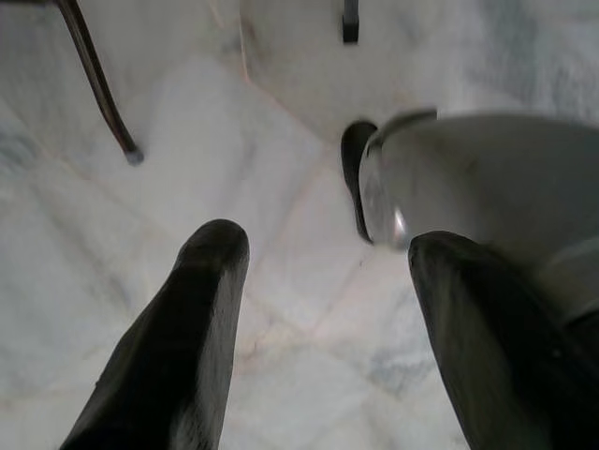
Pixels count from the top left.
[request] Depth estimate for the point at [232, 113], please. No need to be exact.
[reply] The distance between the lens and the point at [232, 113] is 60 centimeters.
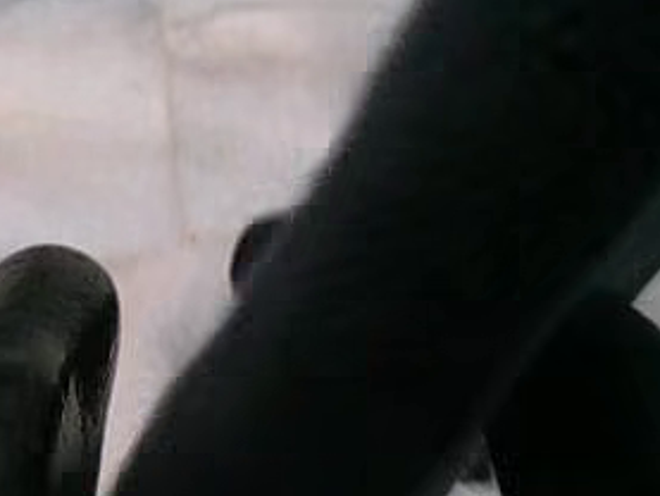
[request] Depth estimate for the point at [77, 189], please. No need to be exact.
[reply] The distance between the lens and the point at [77, 189] is 81 centimeters.
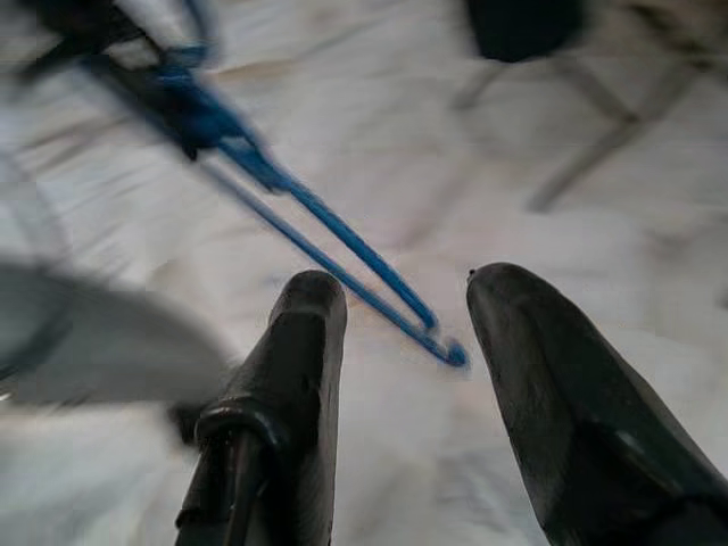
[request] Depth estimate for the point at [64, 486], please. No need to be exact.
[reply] The distance between the lens and the point at [64, 486] is 83 centimeters.
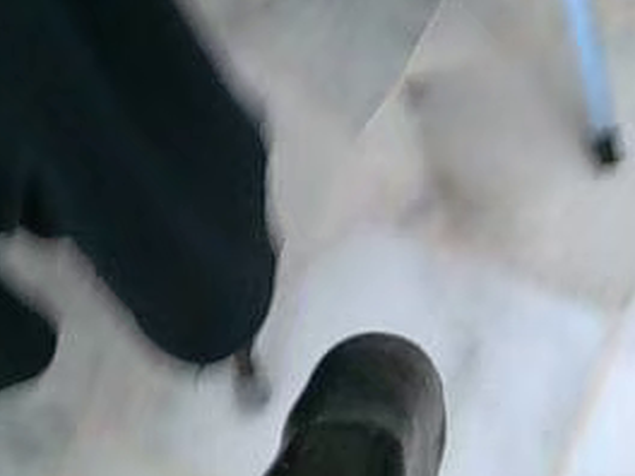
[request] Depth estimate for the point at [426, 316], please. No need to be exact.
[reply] The distance between the lens and the point at [426, 316] is 86 centimeters.
